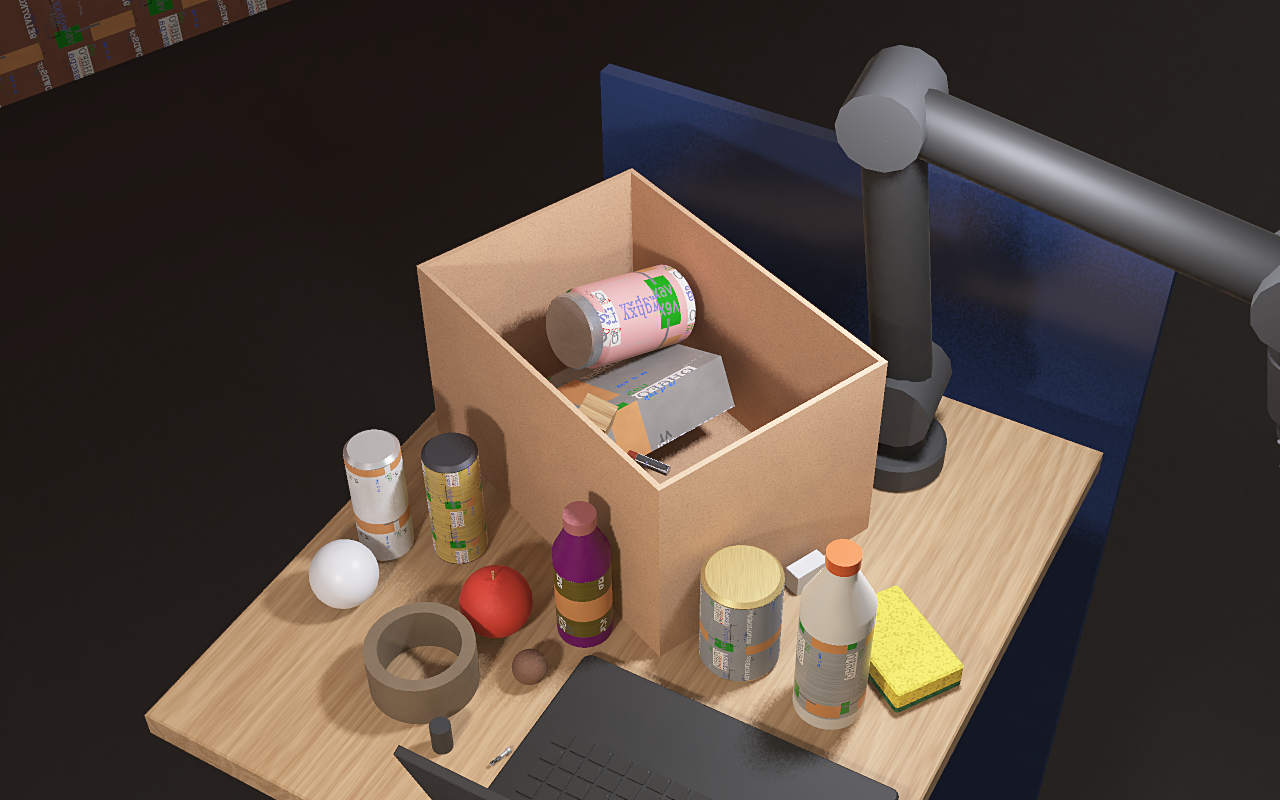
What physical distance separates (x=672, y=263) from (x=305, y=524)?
1346 mm

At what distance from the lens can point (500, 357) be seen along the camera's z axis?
1.538 metres

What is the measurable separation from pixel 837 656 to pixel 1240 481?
1758 mm

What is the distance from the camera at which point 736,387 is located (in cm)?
173.1

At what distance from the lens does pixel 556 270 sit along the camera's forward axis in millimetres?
1728

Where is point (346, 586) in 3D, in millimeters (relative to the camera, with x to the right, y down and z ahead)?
(-270, 172, 1541)

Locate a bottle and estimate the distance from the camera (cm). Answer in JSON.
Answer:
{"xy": [834, 640], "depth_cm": 139.1}

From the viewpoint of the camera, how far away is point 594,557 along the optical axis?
147.2 centimetres

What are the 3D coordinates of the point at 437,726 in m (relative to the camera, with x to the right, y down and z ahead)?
(-0.175, 0.282, 1.446)

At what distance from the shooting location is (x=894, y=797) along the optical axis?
1.410 metres

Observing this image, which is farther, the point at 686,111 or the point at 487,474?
the point at 686,111

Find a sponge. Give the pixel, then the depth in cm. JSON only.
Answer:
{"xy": [909, 654], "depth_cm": 150.1}

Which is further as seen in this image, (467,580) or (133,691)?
(133,691)

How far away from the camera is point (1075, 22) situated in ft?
13.290

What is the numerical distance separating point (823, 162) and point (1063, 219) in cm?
43.3

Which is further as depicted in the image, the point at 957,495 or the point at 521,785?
the point at 957,495

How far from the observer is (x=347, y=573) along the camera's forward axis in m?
1.540

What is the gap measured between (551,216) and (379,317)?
165.0 centimetres

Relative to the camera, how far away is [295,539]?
2850 mm
